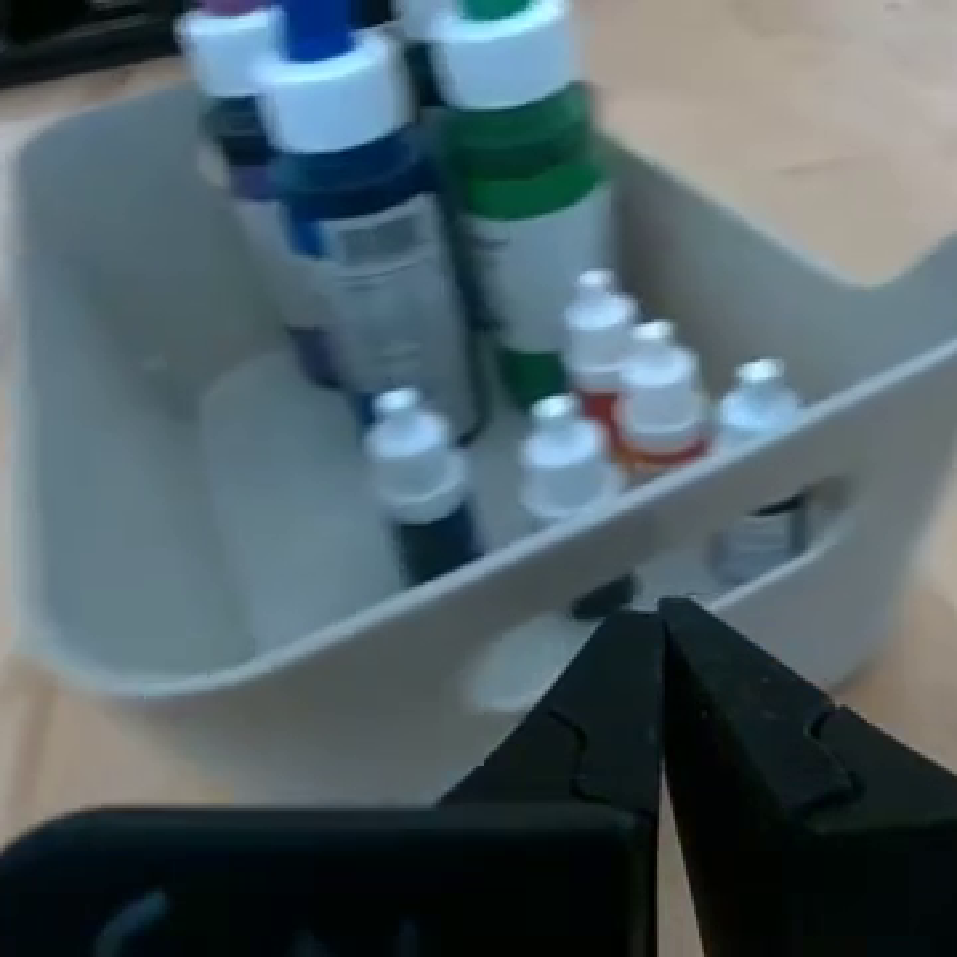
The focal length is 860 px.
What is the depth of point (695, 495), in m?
0.108
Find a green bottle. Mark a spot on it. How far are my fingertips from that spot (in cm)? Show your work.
Where the fingertips would meet: pixel (657, 629), depth ≈ 10.9 cm
Green bottle: pixel (530, 190), depth ≈ 18.8 cm
Ahead = object depth − fingertip depth = 18.8 − 10.9 = 7.9 cm
Right of the fingertips ≈ -2.0 cm
Down from the fingertips ≈ -8.2 cm
Distance = √(ahead² + right² + down²) = √(7.9² + (-2.0)² + (-8.2)²) = 11.6 cm
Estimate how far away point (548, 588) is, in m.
0.107
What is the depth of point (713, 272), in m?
0.193
